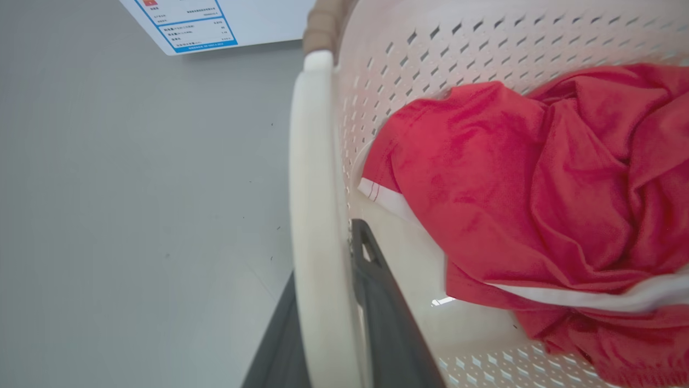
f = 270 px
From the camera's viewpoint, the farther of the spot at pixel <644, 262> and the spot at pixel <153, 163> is the spot at pixel <153, 163>.
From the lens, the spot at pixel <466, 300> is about 8 in away.
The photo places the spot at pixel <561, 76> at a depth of 8 in.
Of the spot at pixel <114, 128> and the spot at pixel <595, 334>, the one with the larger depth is the spot at pixel <114, 128>.
